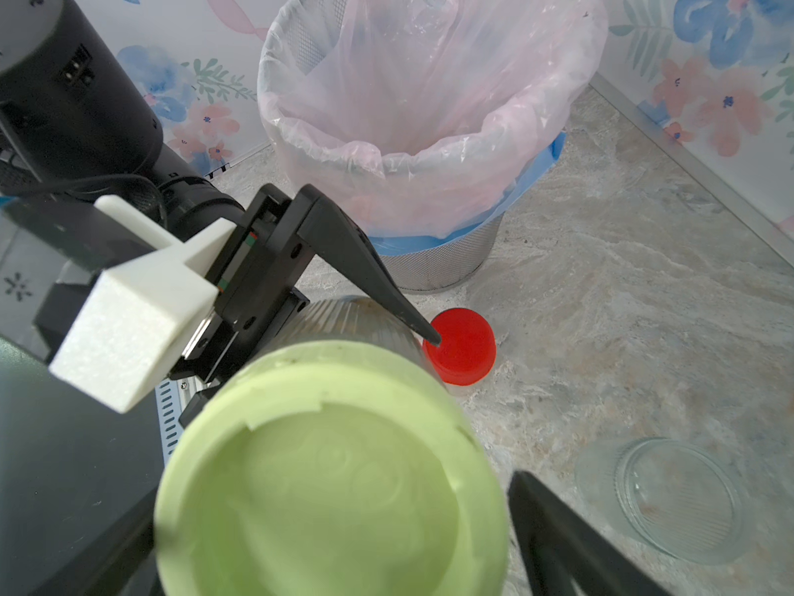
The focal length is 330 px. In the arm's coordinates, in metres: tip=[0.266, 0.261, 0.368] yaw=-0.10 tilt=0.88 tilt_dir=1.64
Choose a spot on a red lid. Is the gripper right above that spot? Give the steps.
Red lid: at (462, 345)
Where the gripper would land: (415, 457)
Offset right in the image ≈ 0.058 m
Offset up in the image ≈ 0.097 m
Image right, in the arm's axes = (cos(yaw), sin(yaw)) = (cos(-0.10), sin(-0.10)) = (0.995, -0.100)
Image up, in the arm's axes = (-sin(yaw), cos(yaw)) = (0.100, 0.995)
Move = offset right × image right + offset up × image up = 0.058 × (0.995, -0.100) + 0.097 × (0.100, 0.995) = (0.067, 0.091) m
Target = tip + move = (0.266, 0.261) + (0.067, 0.091) = (0.333, 0.352) m
Length of the move = √(0.067² + 0.091²) = 0.113 m
Lined up (within 0.02 m)? 0.113 ≥ 0.02, so no
